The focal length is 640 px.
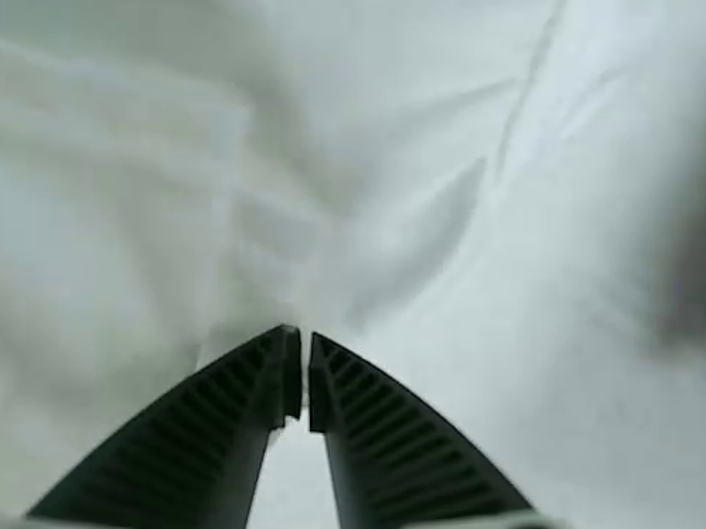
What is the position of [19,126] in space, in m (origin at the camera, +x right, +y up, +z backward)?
(-0.067, 0.028, -0.126)

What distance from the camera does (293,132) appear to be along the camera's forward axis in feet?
0.424

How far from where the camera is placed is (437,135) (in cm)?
13.1

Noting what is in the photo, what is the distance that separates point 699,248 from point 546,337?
0.038 metres

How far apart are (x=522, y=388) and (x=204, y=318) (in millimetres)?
76

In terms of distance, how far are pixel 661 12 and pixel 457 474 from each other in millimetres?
96

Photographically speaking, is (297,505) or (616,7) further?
(297,505)

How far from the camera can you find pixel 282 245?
0.137m

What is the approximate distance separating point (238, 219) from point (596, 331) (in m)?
0.084

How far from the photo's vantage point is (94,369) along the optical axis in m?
0.145

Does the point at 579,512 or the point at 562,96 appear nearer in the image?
the point at 562,96

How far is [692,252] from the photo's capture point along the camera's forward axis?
14.2 cm

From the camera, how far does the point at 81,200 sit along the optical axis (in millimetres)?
132

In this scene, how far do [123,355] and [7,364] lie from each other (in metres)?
0.026

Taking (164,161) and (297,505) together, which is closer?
(164,161)

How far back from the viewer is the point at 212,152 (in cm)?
13.0

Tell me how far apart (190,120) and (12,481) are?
0.099 meters

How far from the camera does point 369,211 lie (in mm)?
135

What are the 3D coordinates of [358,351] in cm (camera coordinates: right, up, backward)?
(0.1, -2.0, -14.6)

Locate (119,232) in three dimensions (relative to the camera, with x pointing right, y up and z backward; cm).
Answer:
(-5.0, 0.7, -13.5)

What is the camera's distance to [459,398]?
0.152 metres
